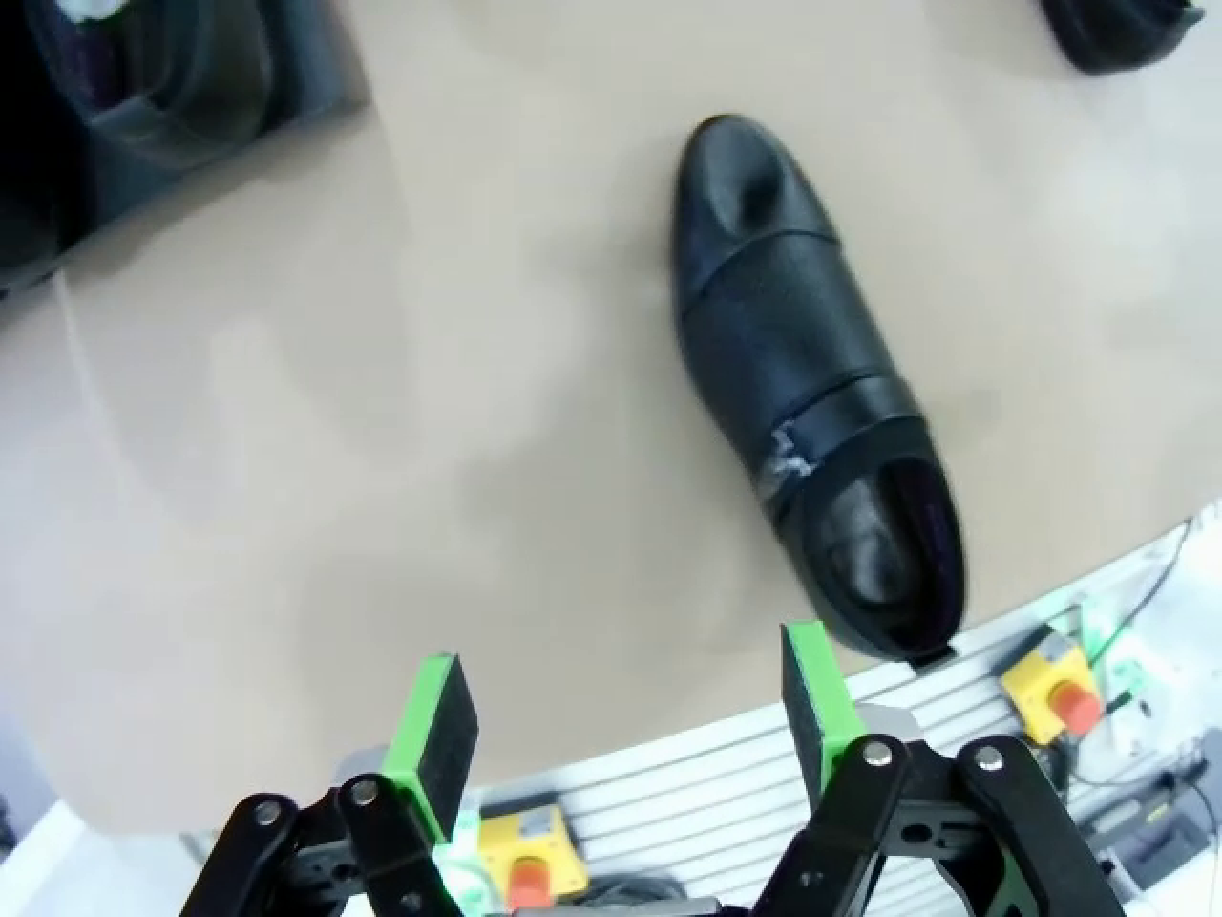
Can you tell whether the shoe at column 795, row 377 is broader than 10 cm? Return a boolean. False
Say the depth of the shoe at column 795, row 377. Approximately 11.3 in.
